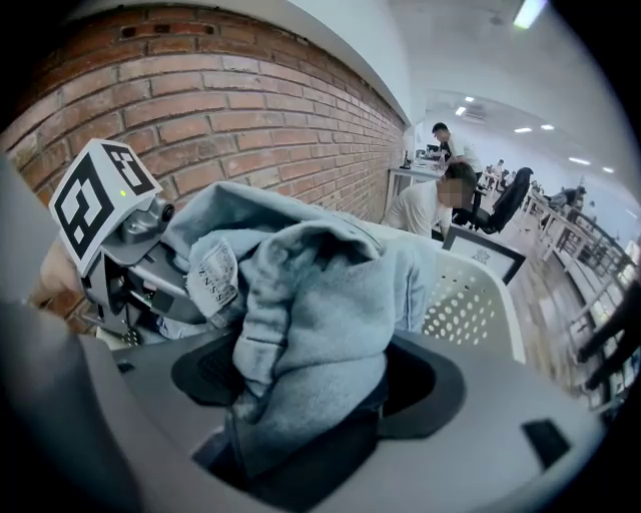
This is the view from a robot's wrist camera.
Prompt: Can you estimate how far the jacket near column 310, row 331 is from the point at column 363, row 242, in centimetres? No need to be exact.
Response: 5 cm

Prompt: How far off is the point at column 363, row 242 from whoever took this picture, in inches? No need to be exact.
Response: 3 in

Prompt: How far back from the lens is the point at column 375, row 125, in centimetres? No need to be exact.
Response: 91 cm

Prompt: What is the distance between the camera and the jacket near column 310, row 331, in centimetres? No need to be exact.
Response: 6 cm

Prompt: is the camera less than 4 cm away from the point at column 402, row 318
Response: no

